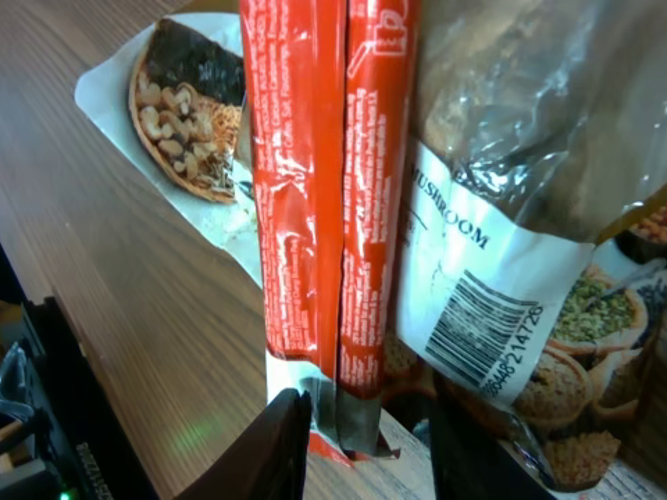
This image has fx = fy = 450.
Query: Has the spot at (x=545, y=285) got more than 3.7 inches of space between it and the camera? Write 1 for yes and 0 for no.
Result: 0
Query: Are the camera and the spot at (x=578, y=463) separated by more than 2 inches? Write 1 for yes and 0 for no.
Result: 1
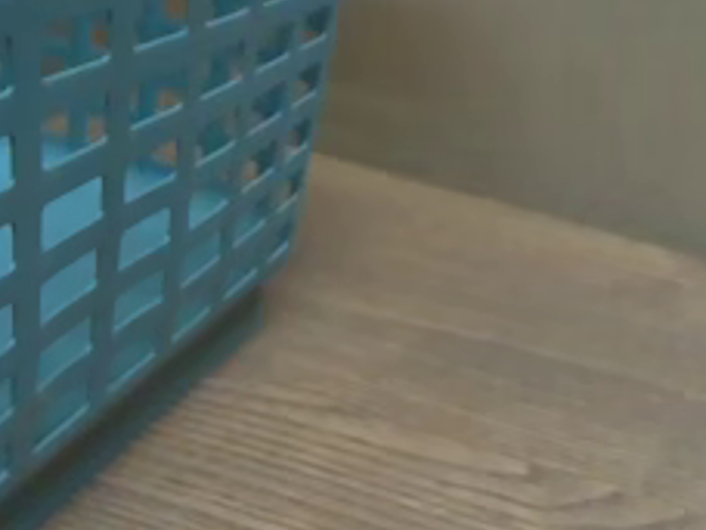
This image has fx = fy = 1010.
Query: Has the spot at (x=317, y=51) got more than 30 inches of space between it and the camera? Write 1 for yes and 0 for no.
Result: 0
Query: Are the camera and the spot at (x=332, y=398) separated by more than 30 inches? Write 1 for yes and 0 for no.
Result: 0
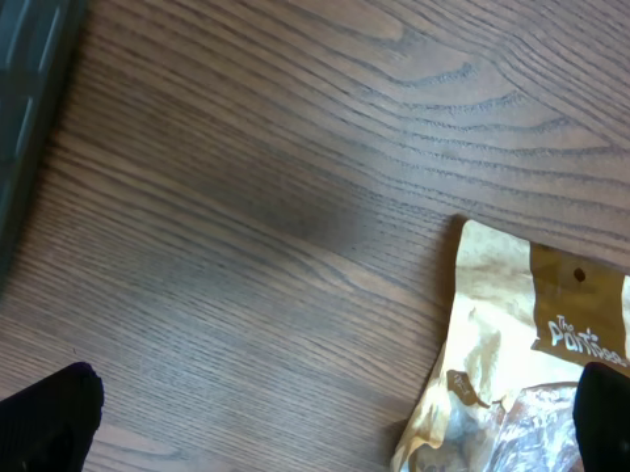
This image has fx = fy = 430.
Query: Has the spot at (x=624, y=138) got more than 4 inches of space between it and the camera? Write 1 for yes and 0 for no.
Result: 1
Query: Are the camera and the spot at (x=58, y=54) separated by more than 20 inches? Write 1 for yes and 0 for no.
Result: 0
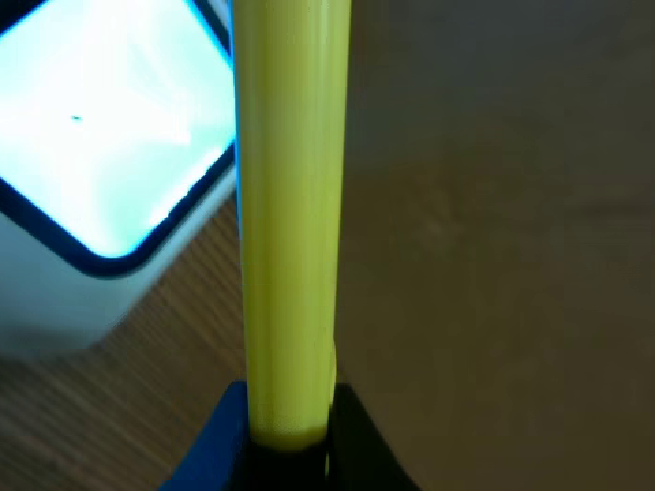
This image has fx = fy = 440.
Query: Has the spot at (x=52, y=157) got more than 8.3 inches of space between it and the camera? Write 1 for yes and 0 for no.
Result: 0
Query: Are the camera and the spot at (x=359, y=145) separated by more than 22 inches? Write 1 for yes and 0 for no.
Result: 0
